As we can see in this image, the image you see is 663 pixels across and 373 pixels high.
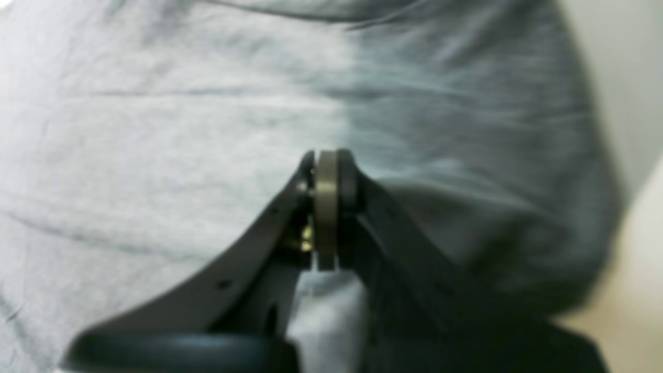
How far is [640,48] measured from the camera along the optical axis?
0.390 feet

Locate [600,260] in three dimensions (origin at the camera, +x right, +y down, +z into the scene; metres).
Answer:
(0.110, 0.030, 0.114)

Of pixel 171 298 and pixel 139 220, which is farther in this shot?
pixel 139 220

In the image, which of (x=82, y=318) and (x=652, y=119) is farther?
(x=82, y=318)

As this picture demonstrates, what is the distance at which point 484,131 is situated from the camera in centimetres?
13.2

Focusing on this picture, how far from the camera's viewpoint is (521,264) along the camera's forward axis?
122 mm

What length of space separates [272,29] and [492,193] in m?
0.154

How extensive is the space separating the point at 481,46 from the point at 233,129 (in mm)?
141

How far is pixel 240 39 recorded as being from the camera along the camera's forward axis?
0.179 m

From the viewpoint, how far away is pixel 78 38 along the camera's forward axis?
8.92 inches

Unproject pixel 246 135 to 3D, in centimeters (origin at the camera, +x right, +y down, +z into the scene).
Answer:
(-5.1, -3.0, 16.9)

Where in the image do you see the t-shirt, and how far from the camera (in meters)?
(156, 130), 0.191 meters

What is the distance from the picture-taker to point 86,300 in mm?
190

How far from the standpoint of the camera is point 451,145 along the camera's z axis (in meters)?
0.136

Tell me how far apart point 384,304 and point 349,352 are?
8.3 cm

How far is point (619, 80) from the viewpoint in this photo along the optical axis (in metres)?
0.120

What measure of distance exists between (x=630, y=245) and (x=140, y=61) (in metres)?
0.296

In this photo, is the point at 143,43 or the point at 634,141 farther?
the point at 143,43
